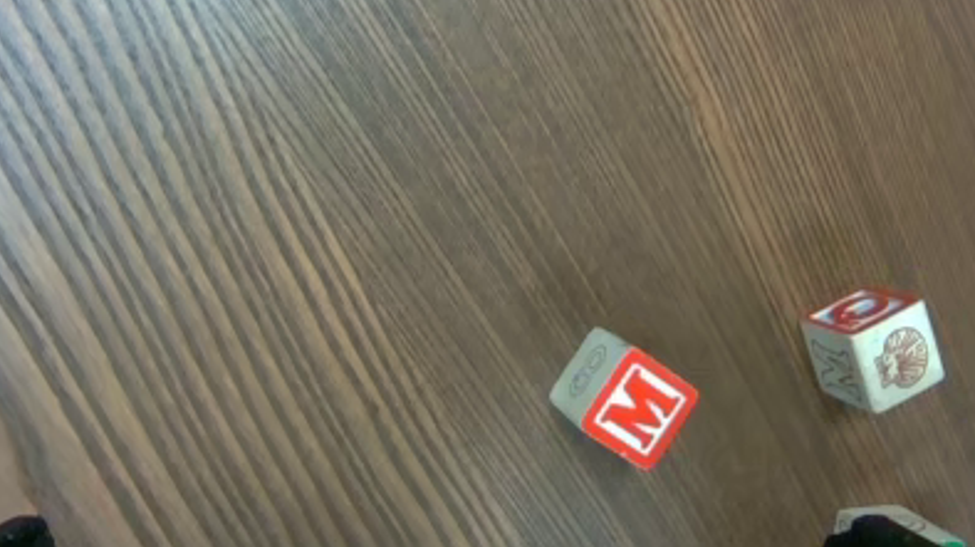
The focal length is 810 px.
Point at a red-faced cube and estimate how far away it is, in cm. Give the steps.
Pixel: (627, 399)
Edges: (570, 363), (677, 434)
Apparent span = sqrt((677 - 570)**2 + (434 - 363)**2) = 128 px
Real span ~ 4.1 cm
Depth = focal length * real span / apparent span = 810 * 4.1 / 128 = 25.9 cm
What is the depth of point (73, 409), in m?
0.246
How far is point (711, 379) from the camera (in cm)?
28.7
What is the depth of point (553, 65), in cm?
25.9
